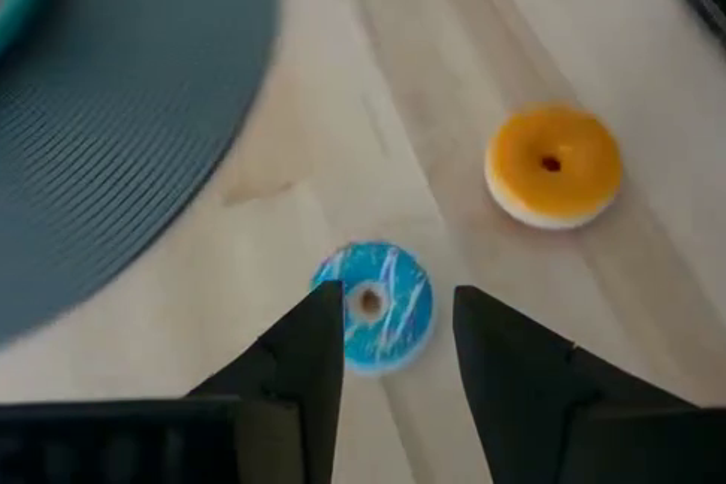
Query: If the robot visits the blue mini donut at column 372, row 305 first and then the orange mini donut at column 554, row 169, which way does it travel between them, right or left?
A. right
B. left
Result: A
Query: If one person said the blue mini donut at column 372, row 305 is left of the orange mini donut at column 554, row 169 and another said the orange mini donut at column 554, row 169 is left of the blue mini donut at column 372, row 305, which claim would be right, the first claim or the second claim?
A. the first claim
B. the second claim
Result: A
